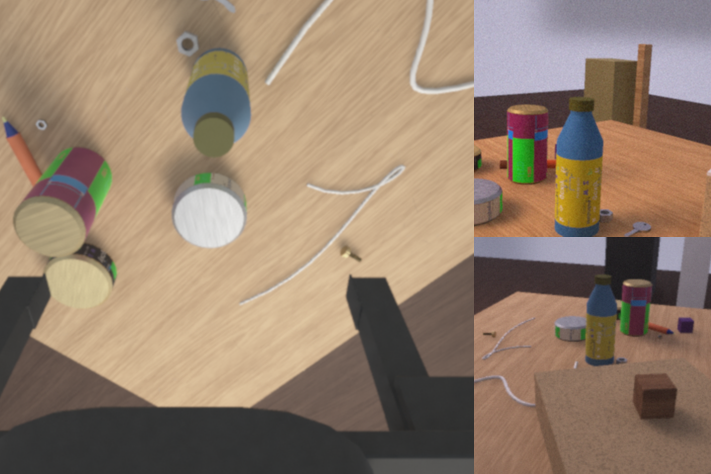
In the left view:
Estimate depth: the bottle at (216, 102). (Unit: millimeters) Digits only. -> 352
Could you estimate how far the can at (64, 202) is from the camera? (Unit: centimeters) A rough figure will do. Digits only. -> 42
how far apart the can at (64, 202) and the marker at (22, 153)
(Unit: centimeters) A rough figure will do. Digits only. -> 13
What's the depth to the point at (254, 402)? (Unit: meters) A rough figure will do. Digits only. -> 0.76
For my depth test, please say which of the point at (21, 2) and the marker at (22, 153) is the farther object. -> marker at (22, 153)
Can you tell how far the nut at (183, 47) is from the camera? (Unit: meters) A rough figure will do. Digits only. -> 0.46
